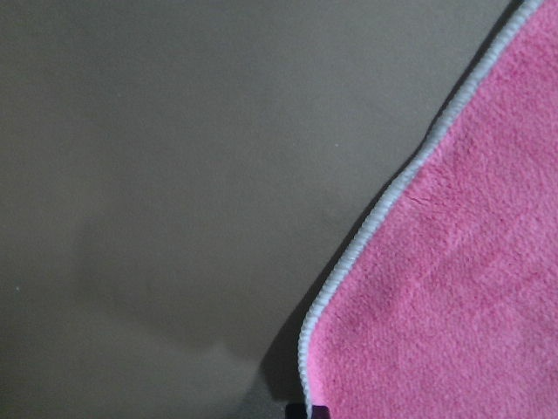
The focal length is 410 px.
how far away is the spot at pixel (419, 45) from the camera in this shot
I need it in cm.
Estimated at 16.9 cm.

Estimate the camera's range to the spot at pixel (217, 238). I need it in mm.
168 mm, roughly.

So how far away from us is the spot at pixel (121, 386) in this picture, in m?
0.169 m or so.

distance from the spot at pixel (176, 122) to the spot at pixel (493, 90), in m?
Just about 0.132 m.

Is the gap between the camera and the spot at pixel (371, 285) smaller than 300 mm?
Yes

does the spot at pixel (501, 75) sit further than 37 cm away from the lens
No

